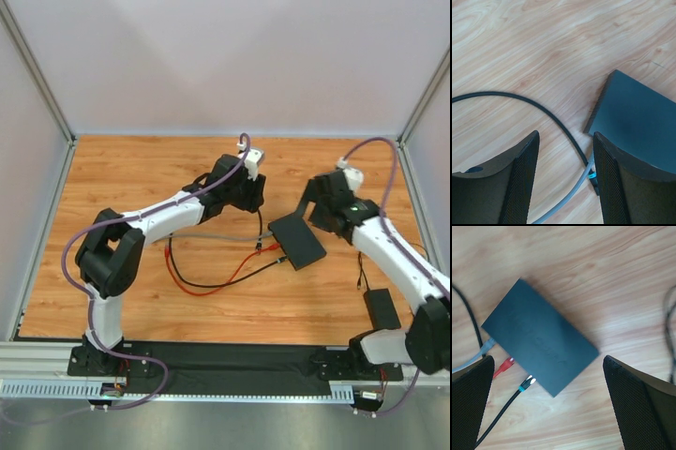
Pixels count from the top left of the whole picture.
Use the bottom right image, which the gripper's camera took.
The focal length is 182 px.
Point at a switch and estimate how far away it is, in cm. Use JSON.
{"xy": [538, 335], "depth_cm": 26.5}
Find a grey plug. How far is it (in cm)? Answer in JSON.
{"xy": [487, 345], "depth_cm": 29.3}
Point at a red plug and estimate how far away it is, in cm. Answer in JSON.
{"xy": [506, 364], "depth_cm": 28.9}
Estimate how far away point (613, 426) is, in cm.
28.7
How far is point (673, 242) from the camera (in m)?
0.235
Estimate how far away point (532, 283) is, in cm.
27.9
